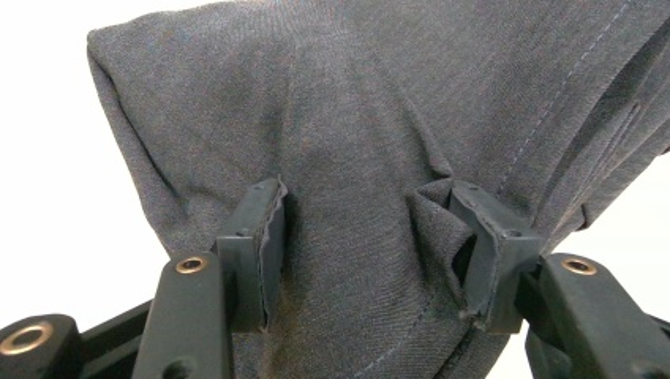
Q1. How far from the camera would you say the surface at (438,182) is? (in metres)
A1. Roughly 0.116 m

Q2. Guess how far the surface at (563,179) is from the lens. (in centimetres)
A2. Roughly 10.4 cm

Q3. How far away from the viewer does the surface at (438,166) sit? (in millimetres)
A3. Roughly 119 mm

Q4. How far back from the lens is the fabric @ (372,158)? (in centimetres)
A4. Roughly 11.9 cm

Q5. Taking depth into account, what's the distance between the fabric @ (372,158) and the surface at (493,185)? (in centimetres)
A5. Roughly 4.2 cm

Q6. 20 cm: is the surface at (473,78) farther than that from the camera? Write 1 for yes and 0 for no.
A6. 0

